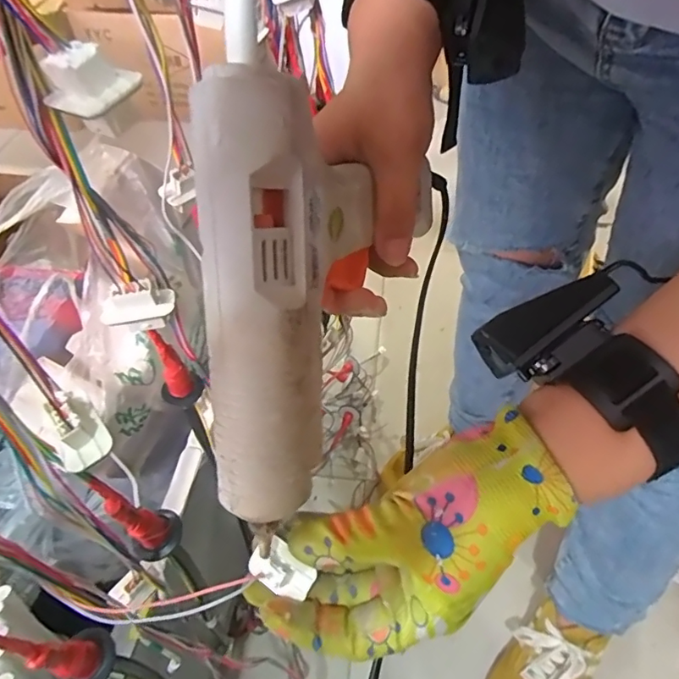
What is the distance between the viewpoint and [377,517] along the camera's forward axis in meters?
0.225

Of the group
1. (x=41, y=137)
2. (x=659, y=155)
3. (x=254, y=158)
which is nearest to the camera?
(x=254, y=158)

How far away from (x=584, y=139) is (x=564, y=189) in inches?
1.93

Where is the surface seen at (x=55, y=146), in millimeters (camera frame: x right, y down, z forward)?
(-130, -88, 234)

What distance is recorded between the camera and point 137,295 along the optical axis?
0.956 ft

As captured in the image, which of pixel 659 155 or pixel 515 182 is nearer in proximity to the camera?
pixel 659 155

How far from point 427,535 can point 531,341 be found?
0.104 metres

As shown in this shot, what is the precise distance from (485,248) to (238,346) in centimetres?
40.5

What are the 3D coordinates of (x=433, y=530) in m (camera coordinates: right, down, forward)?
(0.039, 0.080, 0.214)

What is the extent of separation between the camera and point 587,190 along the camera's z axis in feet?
1.542

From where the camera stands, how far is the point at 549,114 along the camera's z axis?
42.0 cm

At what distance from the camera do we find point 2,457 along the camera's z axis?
64.2cm

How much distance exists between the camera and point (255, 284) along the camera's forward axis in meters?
0.182

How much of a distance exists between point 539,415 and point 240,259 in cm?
15.2

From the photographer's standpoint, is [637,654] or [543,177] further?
[637,654]

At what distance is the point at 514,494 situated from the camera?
8.50 inches

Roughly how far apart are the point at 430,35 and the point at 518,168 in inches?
9.02

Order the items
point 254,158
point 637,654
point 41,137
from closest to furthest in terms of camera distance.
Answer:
point 254,158 → point 41,137 → point 637,654

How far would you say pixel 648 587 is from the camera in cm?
54.3

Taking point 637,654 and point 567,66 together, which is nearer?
point 567,66

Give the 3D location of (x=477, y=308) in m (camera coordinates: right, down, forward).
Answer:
(0.173, -0.039, 0.640)

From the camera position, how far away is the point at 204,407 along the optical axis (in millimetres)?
430

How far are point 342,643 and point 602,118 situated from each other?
16.72 inches
